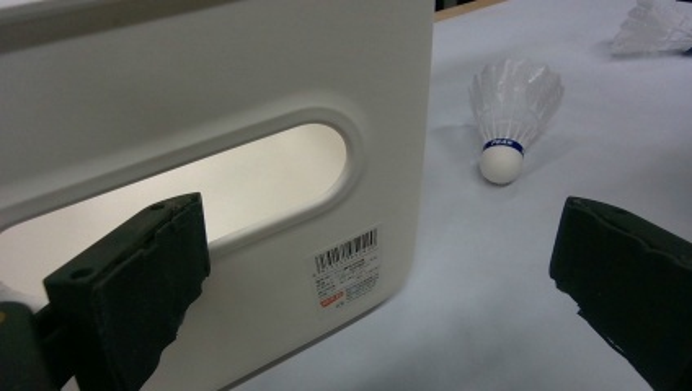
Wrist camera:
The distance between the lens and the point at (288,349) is 5.9in.
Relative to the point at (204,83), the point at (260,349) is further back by 2.5in.
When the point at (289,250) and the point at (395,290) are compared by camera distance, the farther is the point at (395,290).
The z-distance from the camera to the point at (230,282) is 4.3in.
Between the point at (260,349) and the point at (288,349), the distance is 0.6in.
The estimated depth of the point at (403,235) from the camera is 5.8in.
